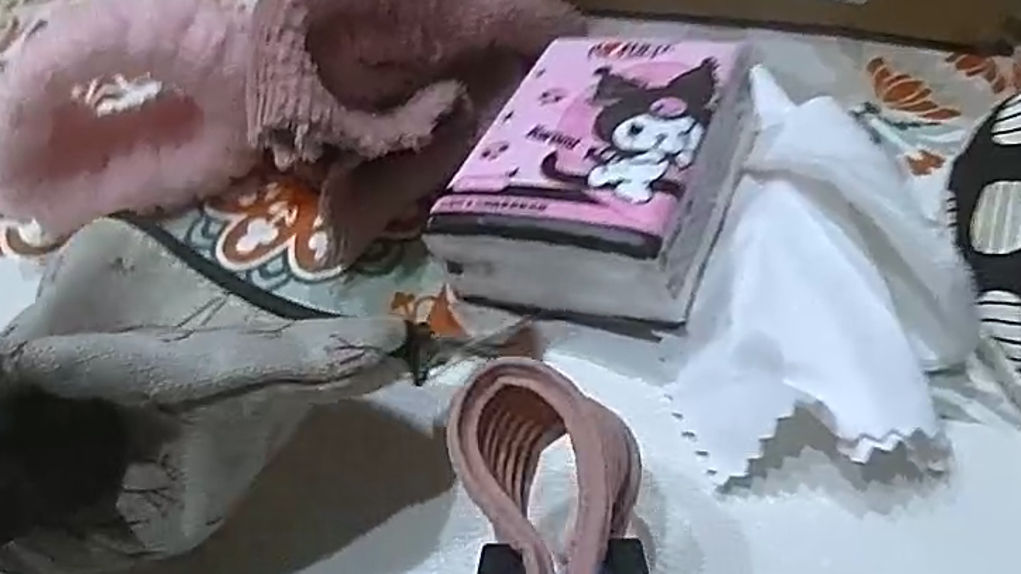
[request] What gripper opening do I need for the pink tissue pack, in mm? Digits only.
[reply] 56
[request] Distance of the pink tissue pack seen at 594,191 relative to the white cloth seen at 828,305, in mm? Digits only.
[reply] 50
